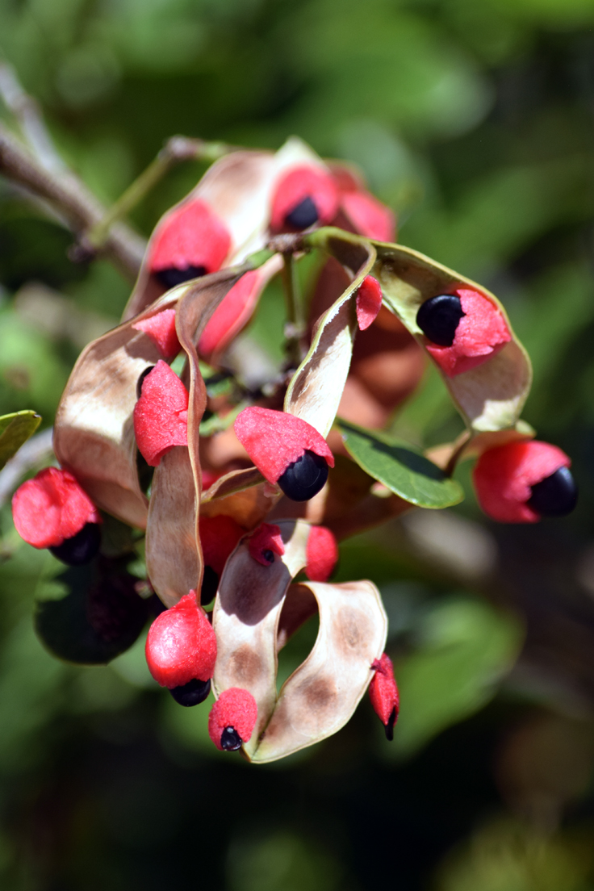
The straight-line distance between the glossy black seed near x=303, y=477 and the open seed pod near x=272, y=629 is 1.7 centimetres.
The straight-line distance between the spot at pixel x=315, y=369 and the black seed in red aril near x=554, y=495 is 3.5 centimetres.
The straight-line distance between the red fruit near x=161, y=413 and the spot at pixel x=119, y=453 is 1.1 centimetres.
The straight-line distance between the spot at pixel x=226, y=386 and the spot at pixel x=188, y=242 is 2.0 centimetres.
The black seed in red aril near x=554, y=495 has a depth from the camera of 14.0 centimetres.
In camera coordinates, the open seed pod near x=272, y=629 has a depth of 12.4 centimetres.
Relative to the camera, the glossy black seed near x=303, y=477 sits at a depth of 11.7 centimetres.
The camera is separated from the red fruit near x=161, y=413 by 12.2 centimetres.
